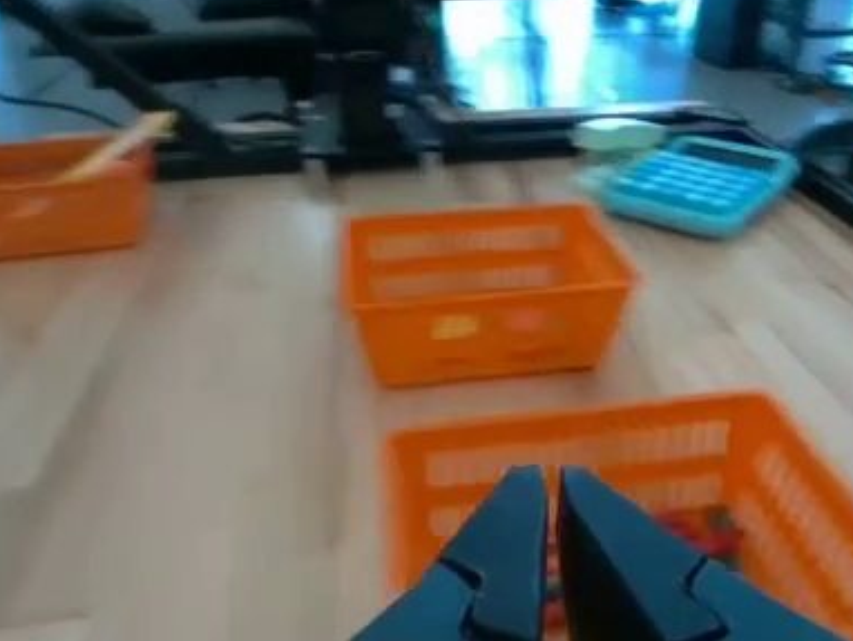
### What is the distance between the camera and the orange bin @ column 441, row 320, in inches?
Approximately 14.0 inches.

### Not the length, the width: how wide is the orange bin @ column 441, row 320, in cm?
15.3 centimeters

